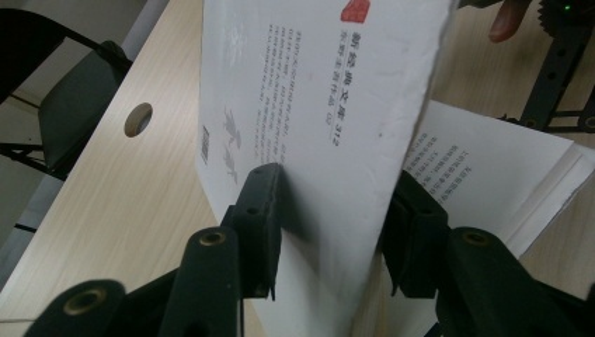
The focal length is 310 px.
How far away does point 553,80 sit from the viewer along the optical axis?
0.484 feet

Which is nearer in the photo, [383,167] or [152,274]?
[383,167]

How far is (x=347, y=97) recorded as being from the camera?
0.078 metres

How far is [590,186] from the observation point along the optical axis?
0.171 metres

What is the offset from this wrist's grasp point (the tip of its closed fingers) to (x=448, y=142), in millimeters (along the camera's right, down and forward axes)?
(84, -24, 75)

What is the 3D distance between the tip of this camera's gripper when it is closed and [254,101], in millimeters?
56

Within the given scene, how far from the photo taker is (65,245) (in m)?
0.358

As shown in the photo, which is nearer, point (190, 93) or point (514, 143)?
point (514, 143)

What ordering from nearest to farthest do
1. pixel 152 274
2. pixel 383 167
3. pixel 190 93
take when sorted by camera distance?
pixel 383 167 → pixel 152 274 → pixel 190 93

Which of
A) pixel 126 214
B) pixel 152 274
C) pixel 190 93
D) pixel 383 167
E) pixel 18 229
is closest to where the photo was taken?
pixel 383 167

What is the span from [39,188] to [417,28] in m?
1.915

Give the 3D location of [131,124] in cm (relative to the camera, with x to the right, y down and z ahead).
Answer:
(-22.2, -5.9, 40.4)

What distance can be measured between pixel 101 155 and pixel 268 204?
1.323 feet

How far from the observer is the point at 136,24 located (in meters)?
1.591

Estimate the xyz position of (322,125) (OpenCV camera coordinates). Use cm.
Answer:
(0.7, -1.2, 8.8)

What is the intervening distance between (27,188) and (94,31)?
0.816 m

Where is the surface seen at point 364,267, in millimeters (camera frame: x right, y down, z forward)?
(18, 26, 80)

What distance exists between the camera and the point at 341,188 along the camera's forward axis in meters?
0.082

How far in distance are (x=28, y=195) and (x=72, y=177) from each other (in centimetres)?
143.3

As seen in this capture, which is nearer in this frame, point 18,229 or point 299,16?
point 299,16

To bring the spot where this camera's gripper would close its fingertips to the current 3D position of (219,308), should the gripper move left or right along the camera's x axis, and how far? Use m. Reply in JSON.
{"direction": "left", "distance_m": 0.022}

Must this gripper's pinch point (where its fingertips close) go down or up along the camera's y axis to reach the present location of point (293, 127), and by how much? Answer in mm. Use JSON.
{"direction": "up", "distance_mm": 21}

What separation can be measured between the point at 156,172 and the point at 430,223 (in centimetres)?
32.2

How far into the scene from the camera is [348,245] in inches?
3.24

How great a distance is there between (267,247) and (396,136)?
40mm

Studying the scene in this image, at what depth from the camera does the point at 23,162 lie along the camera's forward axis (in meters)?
0.995

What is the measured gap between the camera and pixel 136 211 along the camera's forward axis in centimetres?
32.5
